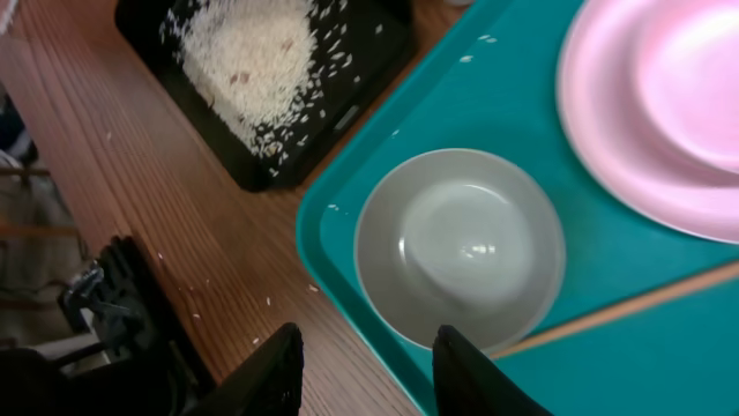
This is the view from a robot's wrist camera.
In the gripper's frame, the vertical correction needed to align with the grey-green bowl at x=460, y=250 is 2.6 inches down.
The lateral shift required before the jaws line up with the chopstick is 6.5 inches right.
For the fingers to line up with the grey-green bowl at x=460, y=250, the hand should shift 2.5 inches right.
